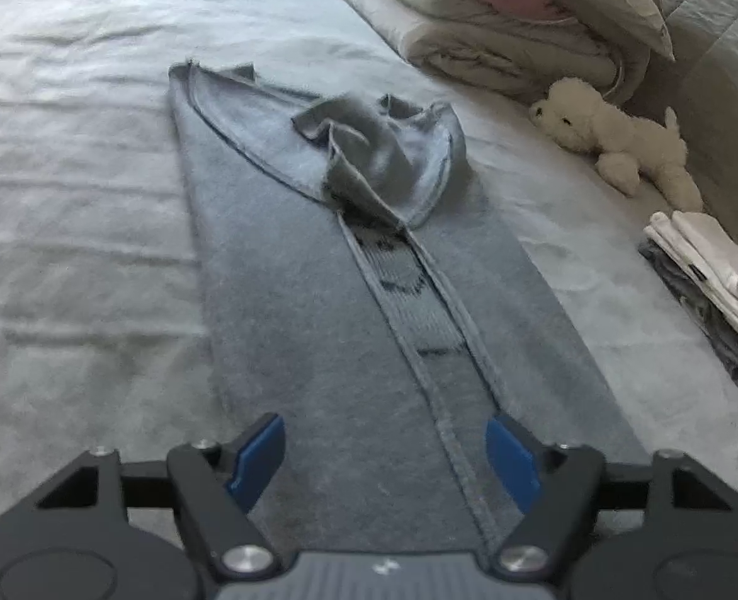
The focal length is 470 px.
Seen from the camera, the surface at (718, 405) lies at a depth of 0.345 m.
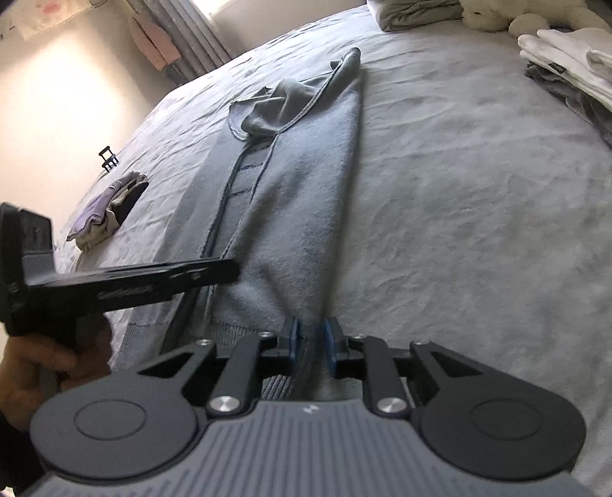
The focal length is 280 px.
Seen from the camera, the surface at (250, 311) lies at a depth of 0.197 m.
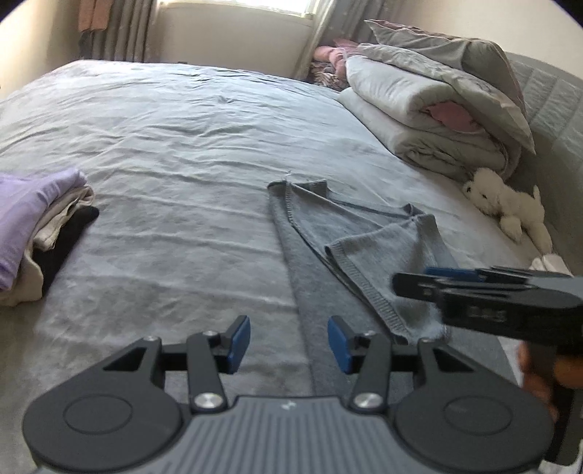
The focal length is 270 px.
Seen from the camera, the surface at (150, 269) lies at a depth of 0.215 m.
